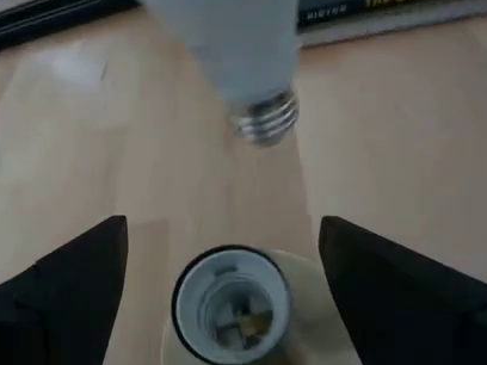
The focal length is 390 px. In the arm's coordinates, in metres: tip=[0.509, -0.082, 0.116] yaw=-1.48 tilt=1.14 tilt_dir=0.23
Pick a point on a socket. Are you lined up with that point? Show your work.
Socket: pixel (229, 305)
Going straight down, the gripper lands at: (246, 284)
Gap right in the image ≈ -0.008 m
Gap up in the image ≈ -0.003 m
Image right, in the arm's axes = (cos(yaw), sin(yaw)) = (cos(-1.48), sin(-1.48)) = (0.091, -0.996)
Image up, in the arm's axes = (-sin(yaw), cos(yaw)) = (0.996, 0.091)
Move = gap right × image right + gap up × image up = -0.008 × (0.091, -0.996) + (-0.003) × (0.996, 0.091) = (-0.004, 0.008) m
Target = tip + move = (0.509, -0.082) + (-0.004, 0.008) = (0.505, -0.074) m
Distance to move = √((-0.004)² + 0.008²) = 0.009 m
Lined up (within 0.02 m)? 0.009 < 0.02, so yes
